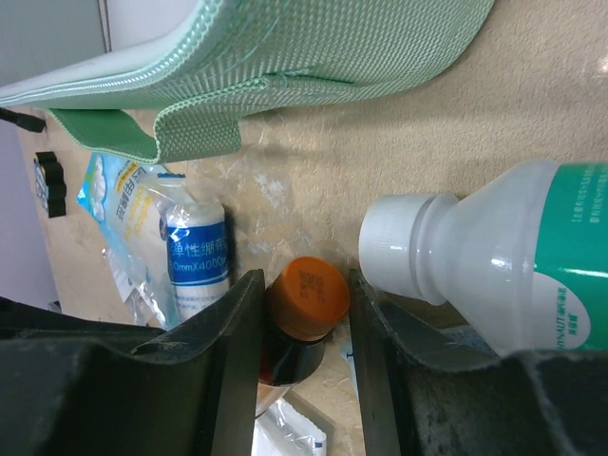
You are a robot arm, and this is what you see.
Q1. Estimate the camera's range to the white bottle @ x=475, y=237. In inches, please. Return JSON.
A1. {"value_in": 3.0}

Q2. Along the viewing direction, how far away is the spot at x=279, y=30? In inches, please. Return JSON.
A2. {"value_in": 2.4}

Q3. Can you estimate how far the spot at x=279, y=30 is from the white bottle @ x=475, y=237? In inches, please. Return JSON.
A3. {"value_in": 2.1}

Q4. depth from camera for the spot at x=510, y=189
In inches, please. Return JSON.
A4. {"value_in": 2.8}

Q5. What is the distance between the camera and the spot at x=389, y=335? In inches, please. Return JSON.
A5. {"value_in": 3.2}

